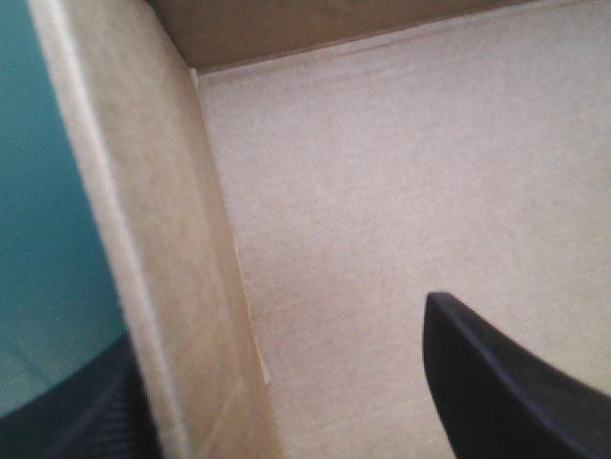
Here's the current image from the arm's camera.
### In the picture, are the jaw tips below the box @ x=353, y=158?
Yes.

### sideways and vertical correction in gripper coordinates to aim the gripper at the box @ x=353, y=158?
Right 0.021 metres and up 0.021 metres.

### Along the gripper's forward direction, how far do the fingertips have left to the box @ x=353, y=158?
0.090 metres.

